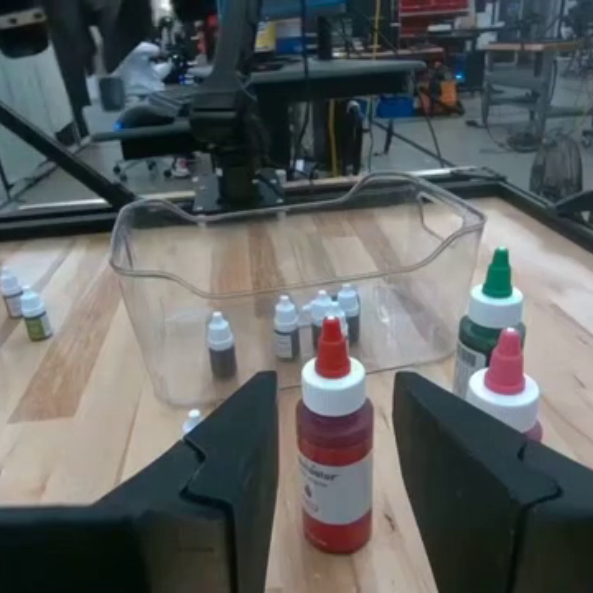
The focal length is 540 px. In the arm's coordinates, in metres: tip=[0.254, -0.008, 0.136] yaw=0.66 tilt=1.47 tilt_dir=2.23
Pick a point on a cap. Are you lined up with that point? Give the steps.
Cap: at (219, 330)
Spot straight below the gripper: below the image
Gap right in the image ≈ -0.051 m
Gap up in the image ≈ 0.187 m
Image right, in the arm's axes = (cos(yaw), sin(yaw)) = (cos(0.66), sin(0.66)) = (0.790, 0.613)
Image up, in the arm's axes = (-sin(yaw), cos(yaw)) = (-0.613, 0.790)
Move = gap right * image right + gap up * image up = -0.051 * (0.790, 0.613) + 0.187 * (-0.613, 0.790) = (-0.155, 0.116) m
Target = tip + move = (0.254, -0.008) + (-0.155, 0.116) = (0.099, 0.108) m
Length of the move = sqrt((-0.155)^2 + 0.116^2) = 0.194 m
Lined up (within 0.02 m)? 0.194 >= 0.02, so no
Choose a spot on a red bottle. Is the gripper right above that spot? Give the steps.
Red bottle: at (336, 412)
Spot straight below the gripper: below the image
Gap right in the image ≈ 0.009 m
Gap up in the image ≈ 0.087 m
Image right, in the arm's axes = (cos(yaw), sin(yaw)) = (cos(0.66), sin(0.66)) = (0.790, 0.613)
Image up, in the arm's axes = (-sin(yaw), cos(yaw)) = (-0.613, 0.790)
Move = gap right * image right + gap up * image up = 0.009 * (0.790, 0.613) + 0.087 * (-0.613, 0.790) = (-0.046, 0.074) m
Target = tip + move = (0.254, -0.008) + (-0.046, 0.074) = (0.208, 0.066) m
Length of the move = sqrt((-0.046)^2 + 0.074^2) = 0.087 m
Lined up (within 0.02 m)? 0.087 >= 0.02, so no
